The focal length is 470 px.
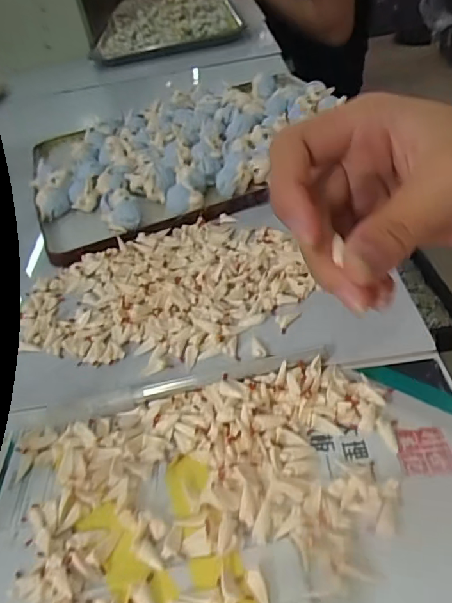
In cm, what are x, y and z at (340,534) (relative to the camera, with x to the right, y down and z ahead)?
(4.3, 8.8, 17.9)

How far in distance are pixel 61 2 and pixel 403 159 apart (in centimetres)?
88.3

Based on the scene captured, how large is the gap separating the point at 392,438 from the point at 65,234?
279 millimetres

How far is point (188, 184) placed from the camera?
36.1 cm

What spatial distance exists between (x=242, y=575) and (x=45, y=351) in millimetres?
170

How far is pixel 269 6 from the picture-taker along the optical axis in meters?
1.133

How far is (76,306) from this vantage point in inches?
12.23

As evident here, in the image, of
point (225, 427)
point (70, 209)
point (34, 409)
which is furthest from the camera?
point (70, 209)

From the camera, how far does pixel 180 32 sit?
794mm

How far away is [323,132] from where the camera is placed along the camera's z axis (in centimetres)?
17.8

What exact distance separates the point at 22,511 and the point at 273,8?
1223 millimetres

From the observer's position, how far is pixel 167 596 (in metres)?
0.173

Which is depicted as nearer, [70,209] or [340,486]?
[340,486]

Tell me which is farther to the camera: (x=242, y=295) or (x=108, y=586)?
(x=242, y=295)

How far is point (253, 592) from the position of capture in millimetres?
169

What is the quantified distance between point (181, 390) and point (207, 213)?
164 mm

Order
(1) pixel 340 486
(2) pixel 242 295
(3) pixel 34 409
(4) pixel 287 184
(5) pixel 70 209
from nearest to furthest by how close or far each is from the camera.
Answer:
(4) pixel 287 184 < (1) pixel 340 486 < (3) pixel 34 409 < (2) pixel 242 295 < (5) pixel 70 209

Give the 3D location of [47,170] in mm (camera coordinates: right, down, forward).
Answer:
(-156, -115, 415)

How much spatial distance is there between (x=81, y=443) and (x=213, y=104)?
1.230 feet

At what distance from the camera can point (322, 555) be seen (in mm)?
177

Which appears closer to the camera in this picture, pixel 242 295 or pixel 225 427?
pixel 225 427

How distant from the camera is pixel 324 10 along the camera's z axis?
1075 millimetres

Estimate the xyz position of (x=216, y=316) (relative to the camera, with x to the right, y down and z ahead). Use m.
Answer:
(-0.005, 0.009, 0.270)
